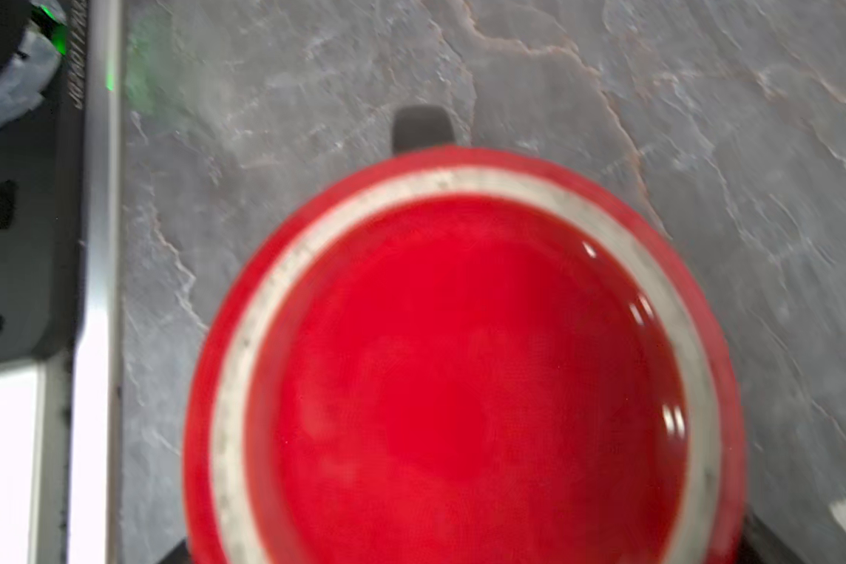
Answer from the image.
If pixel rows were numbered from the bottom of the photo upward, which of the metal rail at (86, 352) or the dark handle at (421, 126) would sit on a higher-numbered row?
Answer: the dark handle
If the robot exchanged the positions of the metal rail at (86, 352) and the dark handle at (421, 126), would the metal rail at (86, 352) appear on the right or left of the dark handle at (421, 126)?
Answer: right
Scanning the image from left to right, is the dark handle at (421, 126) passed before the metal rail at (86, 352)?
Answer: no
